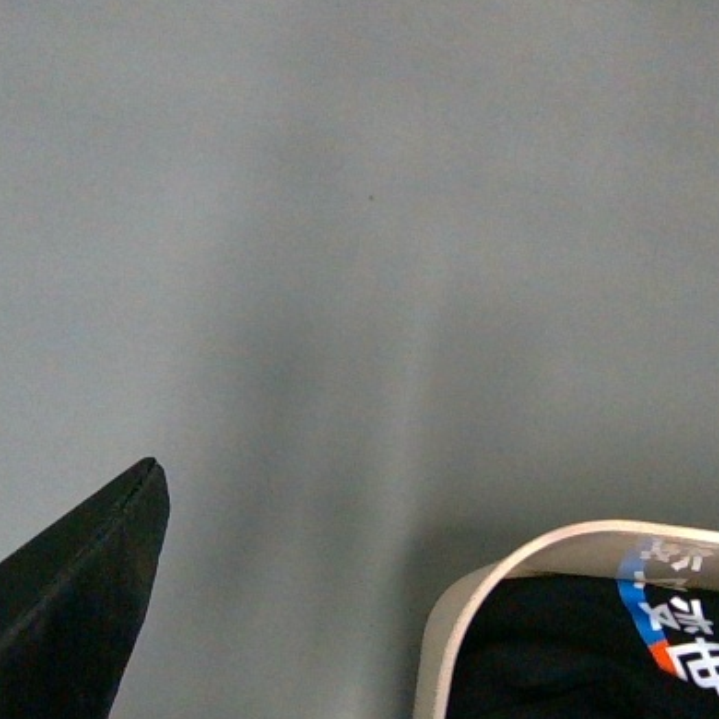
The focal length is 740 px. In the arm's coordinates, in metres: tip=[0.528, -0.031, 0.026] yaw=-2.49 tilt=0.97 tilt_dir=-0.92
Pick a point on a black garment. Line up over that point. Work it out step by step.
Black garment: at (563, 697)
Spot straight below the gripper: (393, 646)
Error right in the picture: about 0.076 m
Error up in the picture: about -0.024 m
Picture right, in the arm's axes = (cos(yaw), sin(yaw)) = (cos(-2.49), sin(-2.49)) = (-0.795, -0.606)
Picture up, in the arm's axes = (-sin(yaw), cos(yaw)) = (0.606, -0.795)
Move = error right * picture right + error up * picture up = 0.076 * (-0.795, -0.606) + (-0.024) * (0.606, -0.795) = (-0.075, -0.027) m
New position = tip + move = (0.528, -0.031) + (-0.075, -0.027) = (0.453, -0.058) m
Length of the move = sqrt((-0.075)^2 + (-0.027)^2) = 0.080 m
Already lined up (within 0.02 m)? 0.080 >= 0.02, so no
